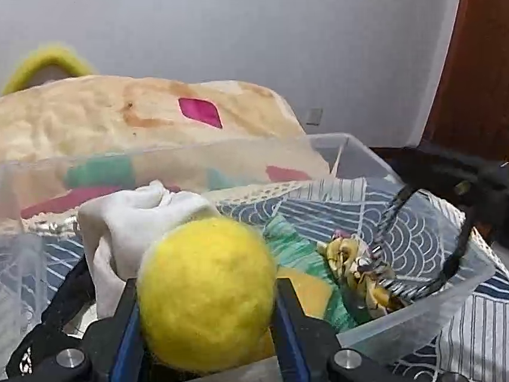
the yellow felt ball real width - 3.9 cm
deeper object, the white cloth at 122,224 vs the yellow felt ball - the white cloth
